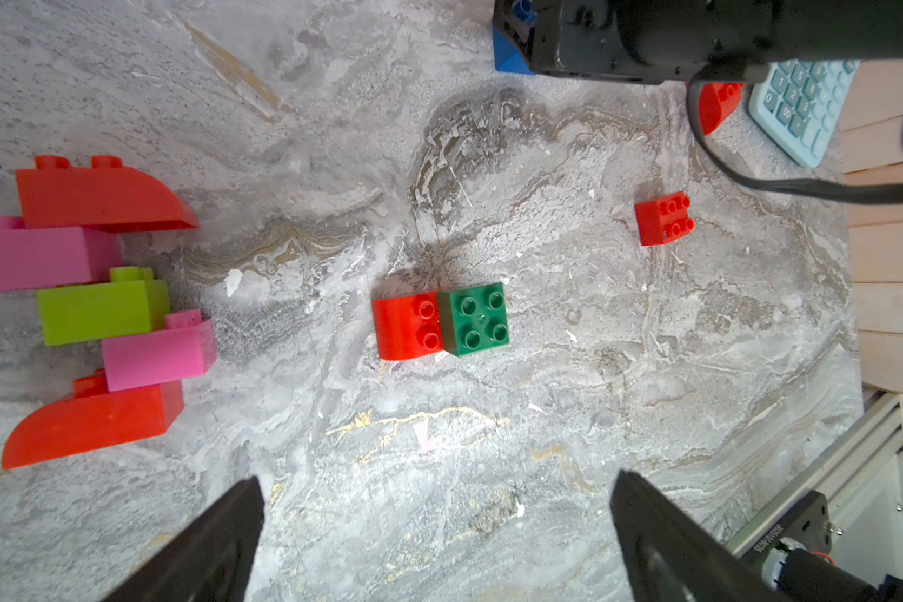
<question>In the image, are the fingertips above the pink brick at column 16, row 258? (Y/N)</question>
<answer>N.</answer>
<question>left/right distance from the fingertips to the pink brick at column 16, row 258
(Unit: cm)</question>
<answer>Approximately 14.7 cm to the left.</answer>
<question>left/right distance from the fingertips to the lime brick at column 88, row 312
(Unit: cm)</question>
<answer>Approximately 12.9 cm to the left.</answer>
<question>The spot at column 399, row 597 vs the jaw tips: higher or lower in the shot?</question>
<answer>In the shot, the spot at column 399, row 597 appears lower than the jaw tips.</answer>
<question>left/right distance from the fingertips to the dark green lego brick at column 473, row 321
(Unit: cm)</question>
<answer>Approximately 1.9 cm to the right.</answer>
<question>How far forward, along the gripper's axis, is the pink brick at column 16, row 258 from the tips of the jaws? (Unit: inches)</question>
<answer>Looks like 2.2 in.</answer>
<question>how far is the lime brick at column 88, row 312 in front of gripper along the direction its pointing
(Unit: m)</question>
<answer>Approximately 0.054 m.</answer>
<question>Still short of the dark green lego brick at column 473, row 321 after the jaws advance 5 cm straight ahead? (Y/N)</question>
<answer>Y</answer>
